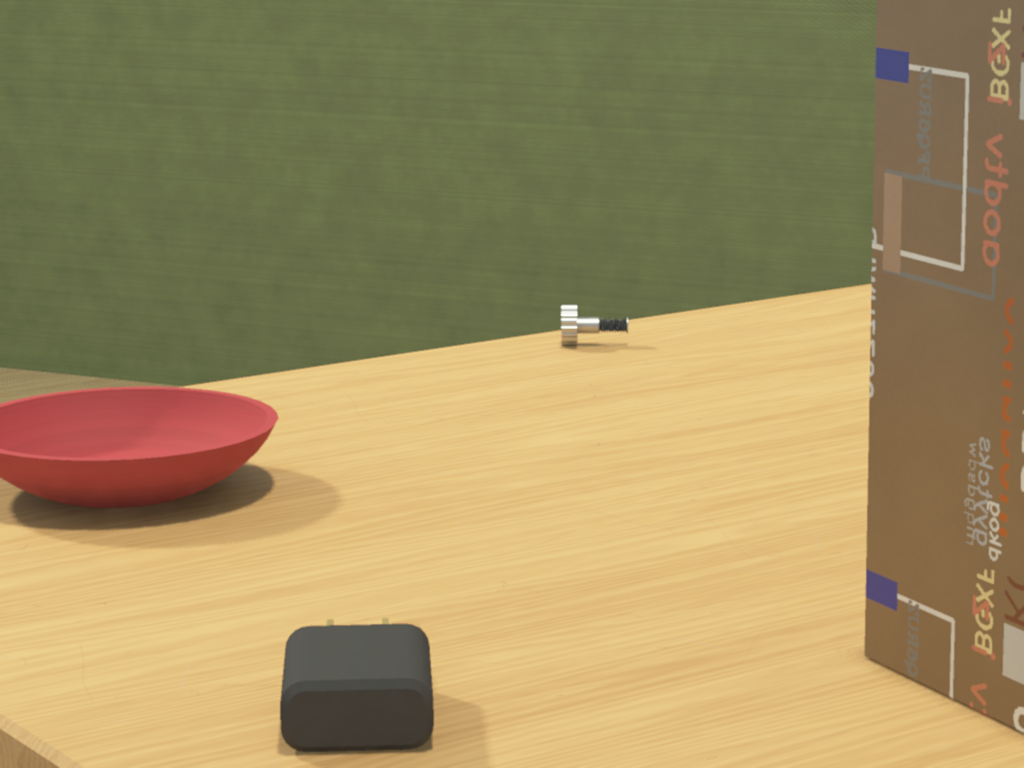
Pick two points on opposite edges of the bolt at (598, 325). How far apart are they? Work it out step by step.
Physical size ≈ 2.4 cm
Endpoints: (561, 325), (627, 325)
Size in pixels = 627 - 561 = 66 px
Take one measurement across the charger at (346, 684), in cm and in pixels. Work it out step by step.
Physical size ≈ 3.1 cm
Endpoints: (282, 686), (431, 683)
Size in pixels = √((431 - 282)² + (686 - 683)²) = 149 px
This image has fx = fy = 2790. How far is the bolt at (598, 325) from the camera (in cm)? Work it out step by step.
Distance = focal length · physical size / size in pixels = 2790 · 2.4 / 66 = 101.5 cm
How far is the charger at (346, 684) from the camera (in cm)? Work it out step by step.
Distance = focal length · physical size / size in pixels = 2790 · 3.1 / 149 = 58.0 cm
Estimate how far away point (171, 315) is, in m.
4.978
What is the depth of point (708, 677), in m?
0.631
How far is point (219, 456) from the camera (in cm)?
76.6
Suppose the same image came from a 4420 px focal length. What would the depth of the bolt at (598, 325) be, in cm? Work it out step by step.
Distance = focal length · physical size / size in pixels = 4420 · 2.4 / 66 = 160.7 cm
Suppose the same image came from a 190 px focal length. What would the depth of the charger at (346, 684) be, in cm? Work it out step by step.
Distance = focal length · physical size / size in pixels = 190 · 3.1 / 149 = 4.0 cm
